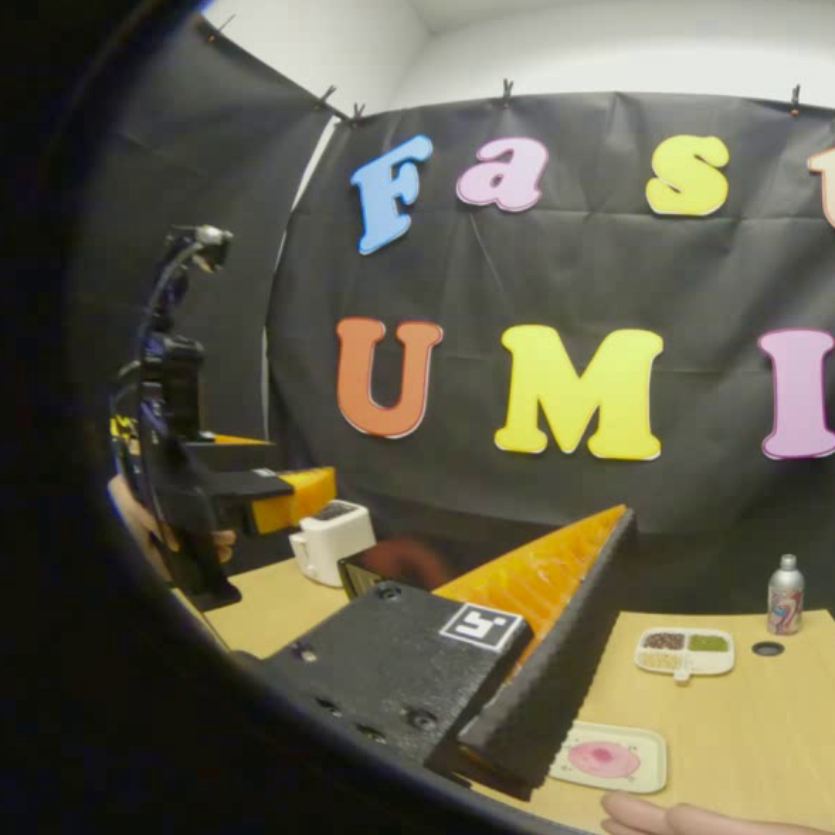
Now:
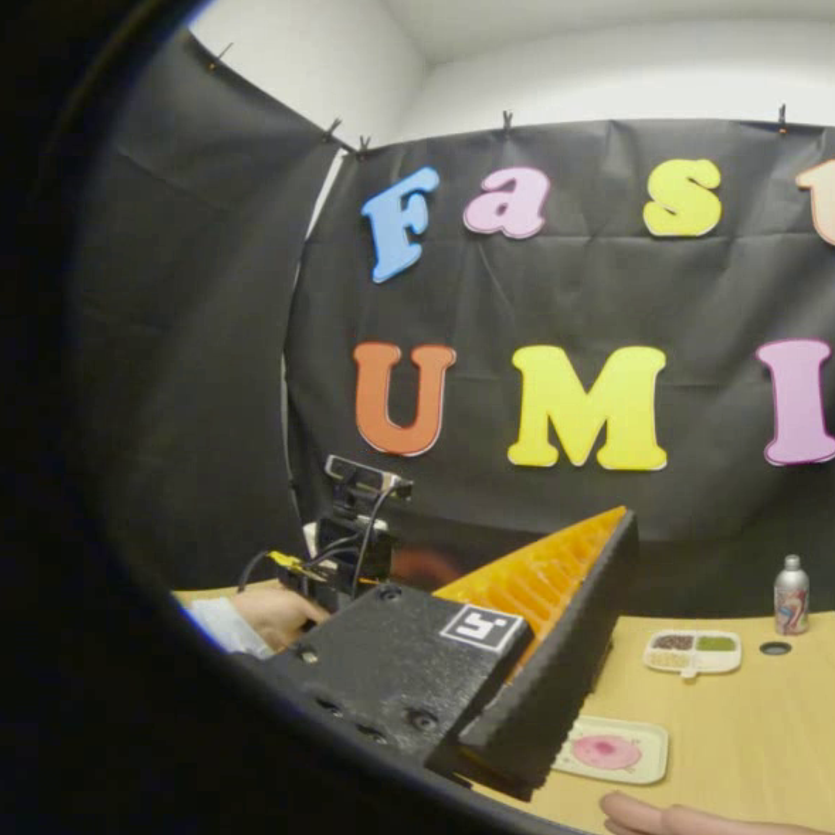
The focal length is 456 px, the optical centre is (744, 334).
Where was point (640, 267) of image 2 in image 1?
[640, 246]
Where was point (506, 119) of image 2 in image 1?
[507, 88]
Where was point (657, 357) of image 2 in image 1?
[654, 342]
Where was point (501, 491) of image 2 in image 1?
[487, 477]
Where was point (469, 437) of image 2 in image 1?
[455, 419]
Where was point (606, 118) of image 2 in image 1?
[611, 90]
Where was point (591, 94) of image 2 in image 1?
[597, 65]
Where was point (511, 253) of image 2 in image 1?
[504, 226]
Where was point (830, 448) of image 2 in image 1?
[829, 444]
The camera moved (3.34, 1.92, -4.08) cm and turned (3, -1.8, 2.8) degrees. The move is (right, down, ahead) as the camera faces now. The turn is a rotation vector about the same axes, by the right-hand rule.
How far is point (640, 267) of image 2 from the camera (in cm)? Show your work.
Match in image 1: (640, 246)
Lens distortion: too large to triangulate
Depth by eye ≈ 100.1 cm
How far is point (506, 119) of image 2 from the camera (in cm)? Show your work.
Match in image 1: (507, 88)
Lens distortion: too large to triangulate
Depth by eye ≈ 104.4 cm
